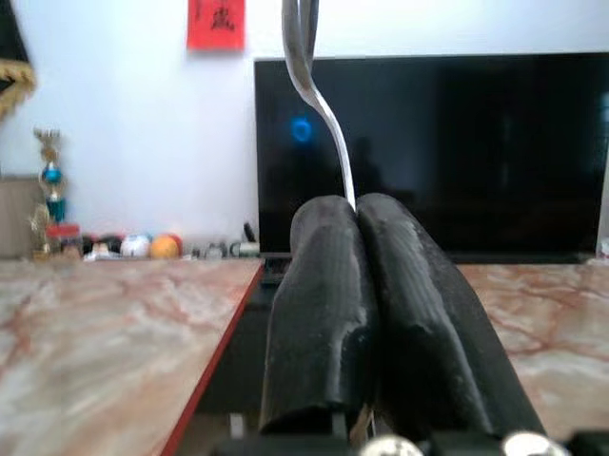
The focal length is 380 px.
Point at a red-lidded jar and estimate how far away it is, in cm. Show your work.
Position in the image: (64, 237)
Edges: (49, 241), (82, 241)
Size in the image = 82 − 49 = 33 px
True size ≈ 8.7 cm
Depth = focal length × true size / size in the image = 380 × 8.7 / 33 = 100.2 cm
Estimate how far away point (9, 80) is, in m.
1.068
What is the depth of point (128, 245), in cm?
100.3
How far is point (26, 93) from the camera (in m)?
1.087
